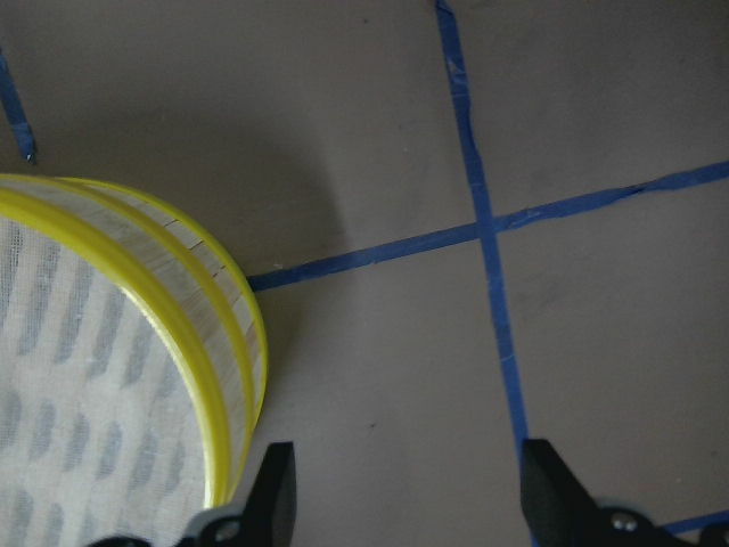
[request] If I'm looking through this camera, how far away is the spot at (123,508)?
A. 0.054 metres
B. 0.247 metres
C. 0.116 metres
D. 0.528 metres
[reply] B.
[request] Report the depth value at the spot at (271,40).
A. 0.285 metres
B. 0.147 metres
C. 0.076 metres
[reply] A.
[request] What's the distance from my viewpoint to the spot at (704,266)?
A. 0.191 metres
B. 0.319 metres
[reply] B.
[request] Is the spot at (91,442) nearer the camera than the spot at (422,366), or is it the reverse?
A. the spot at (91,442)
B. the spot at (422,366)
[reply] A.
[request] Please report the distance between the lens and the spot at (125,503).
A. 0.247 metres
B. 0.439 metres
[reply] A.
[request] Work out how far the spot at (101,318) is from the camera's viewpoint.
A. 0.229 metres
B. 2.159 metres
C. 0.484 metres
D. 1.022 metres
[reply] A.
